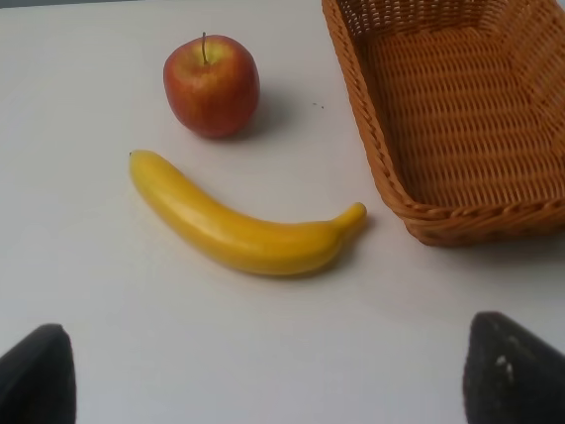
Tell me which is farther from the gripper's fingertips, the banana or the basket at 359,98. basket
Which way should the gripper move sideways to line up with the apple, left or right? left
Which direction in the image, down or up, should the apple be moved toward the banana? down
